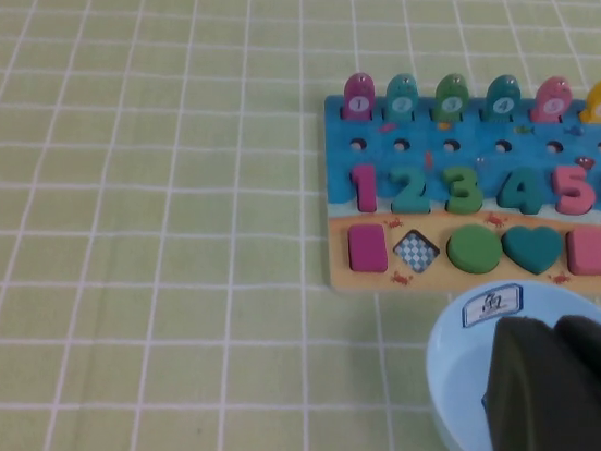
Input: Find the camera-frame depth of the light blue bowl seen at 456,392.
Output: From where the picture was taken, the light blue bowl seen at 456,392 is about 0.386 m away.
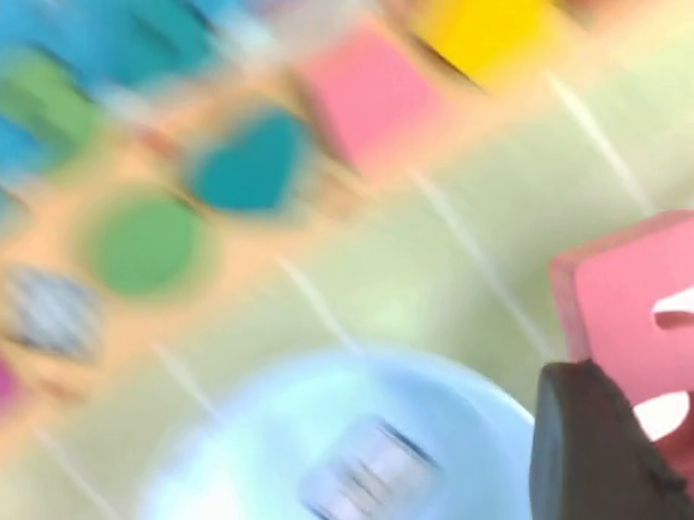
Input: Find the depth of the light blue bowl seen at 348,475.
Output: From where the picture was taken, the light blue bowl seen at 348,475 is about 0.292 m away.
